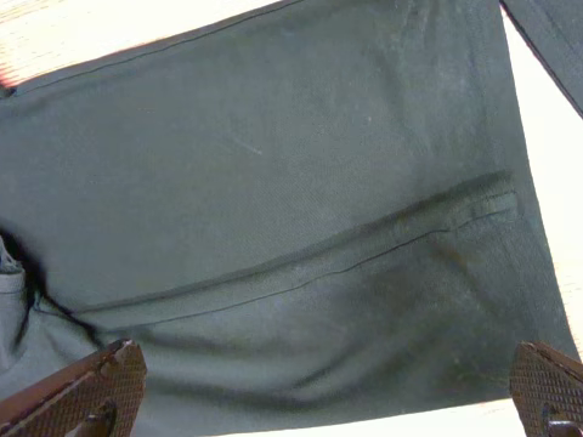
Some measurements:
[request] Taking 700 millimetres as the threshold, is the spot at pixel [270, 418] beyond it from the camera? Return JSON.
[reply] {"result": false}
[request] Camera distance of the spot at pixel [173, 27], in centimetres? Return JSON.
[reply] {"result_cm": 30.3}
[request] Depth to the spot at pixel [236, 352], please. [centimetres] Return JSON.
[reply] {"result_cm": 30.6}
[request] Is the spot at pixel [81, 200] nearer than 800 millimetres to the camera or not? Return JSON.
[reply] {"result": true}
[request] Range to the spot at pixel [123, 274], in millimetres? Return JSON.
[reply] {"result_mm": 326}
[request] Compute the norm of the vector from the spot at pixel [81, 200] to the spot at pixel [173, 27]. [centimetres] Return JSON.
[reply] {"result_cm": 15.5}
